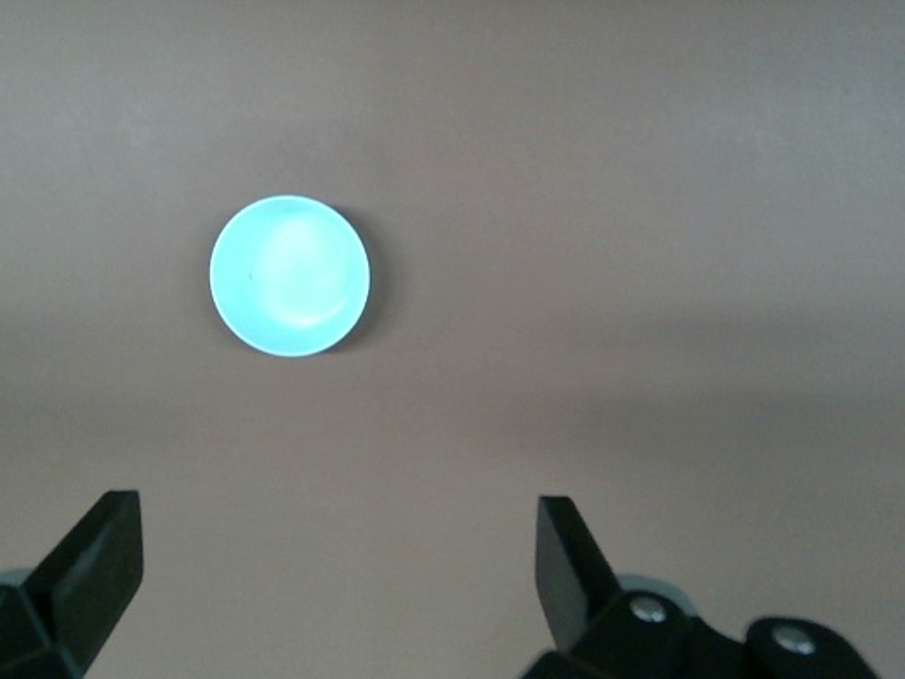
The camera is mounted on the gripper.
### how to center the jaws on the blue bowl seen at column 290, row 278? left or right, up or down, how much
Roughly is fine.
0.06 meters to the left, then 0.00 meters up

### How far away along the pointing direction is the blue bowl seen at column 290, row 278 from the gripper fingertips? Roughly is fine.
~0.38 meters

